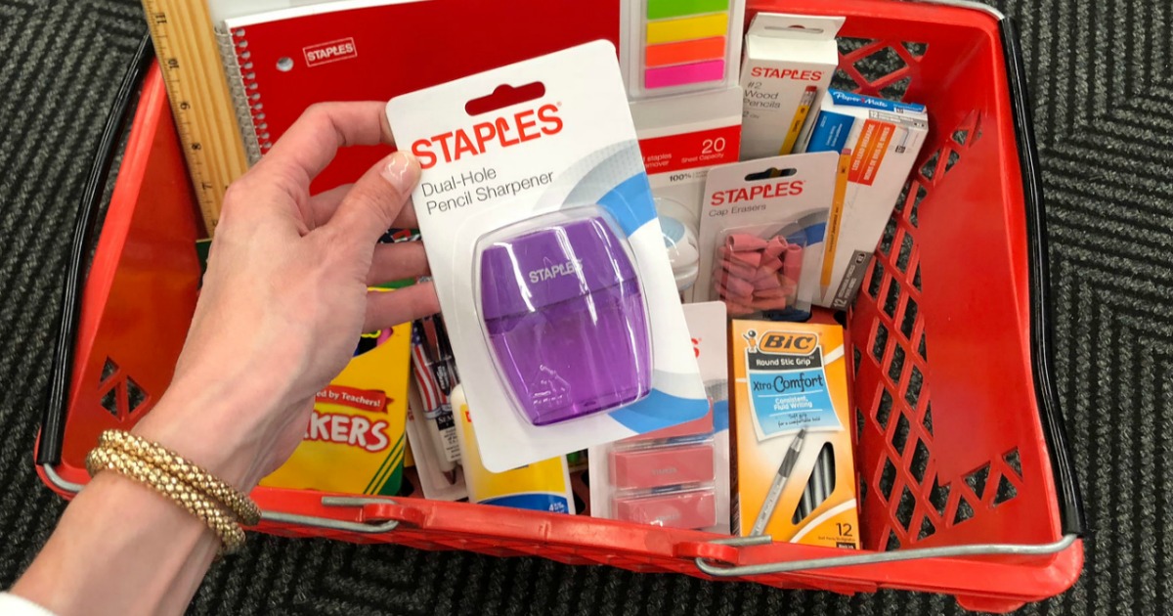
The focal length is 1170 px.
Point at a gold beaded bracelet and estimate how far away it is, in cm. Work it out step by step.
Location: (183, 471)
Edge pixels: (106, 430), (259, 514)
Span in pixels = √((259 − 106)² + (514 − 430)²) = 175 px
Physical span ≈ 5.4 cm
Depth = focal length × physical span / span in pixels = 1170 × 5.4 / 175 = 36.1 cm
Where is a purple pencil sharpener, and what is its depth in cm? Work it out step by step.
Location: (567, 319)
Edge pixels: (541, 228), (590, 413)
Span in pixels = √((590 − 541)² + (413 − 228)²) = 191 px
Physical span ≈ 7.3 cm
Depth = focal length × physical span / span in pixels = 1170 × 7.3 / 191 = 44.7 cm
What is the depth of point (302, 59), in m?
0.47
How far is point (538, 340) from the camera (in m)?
0.45
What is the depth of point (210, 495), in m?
0.37
